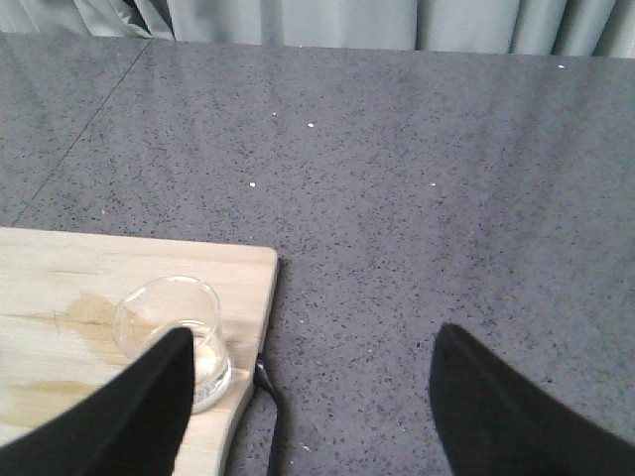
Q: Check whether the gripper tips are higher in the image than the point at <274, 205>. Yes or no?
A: no
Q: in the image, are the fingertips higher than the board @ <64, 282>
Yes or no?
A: no
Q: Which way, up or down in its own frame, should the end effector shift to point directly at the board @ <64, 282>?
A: down
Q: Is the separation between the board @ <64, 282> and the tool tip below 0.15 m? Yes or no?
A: no
